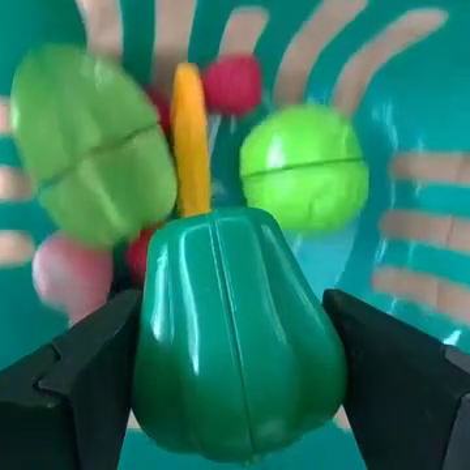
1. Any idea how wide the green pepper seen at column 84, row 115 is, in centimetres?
about 5.1 cm
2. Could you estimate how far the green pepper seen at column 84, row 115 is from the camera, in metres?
about 0.142 m
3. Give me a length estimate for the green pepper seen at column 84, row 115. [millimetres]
about 73 mm
